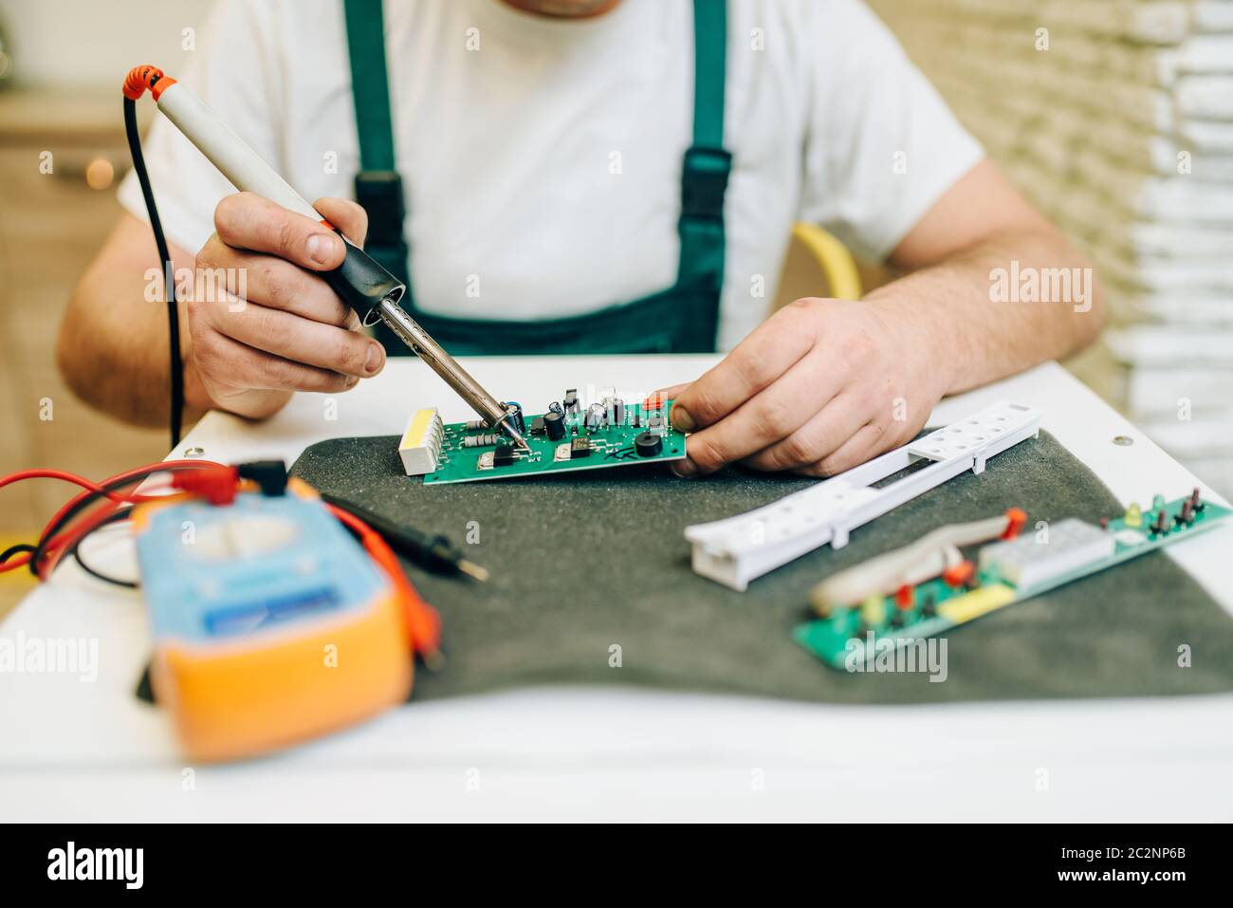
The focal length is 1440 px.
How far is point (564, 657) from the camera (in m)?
0.44
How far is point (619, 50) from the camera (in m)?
0.82
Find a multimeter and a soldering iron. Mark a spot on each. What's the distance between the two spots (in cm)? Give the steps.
Multimeter: at (266, 621), depth ≈ 43.1 cm
Soldering iron: at (354, 266), depth ≈ 57.6 cm
Gap in the image plane ≈ 12.6 cm
Depth gap = 57.6 - 43.1 = 14.5 cm
Distance = sqrt(gap in the image plane^2 + depth gap^2) = sqrt(12.6^2 + 14.5^2) = 19.2 cm
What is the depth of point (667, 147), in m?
0.83
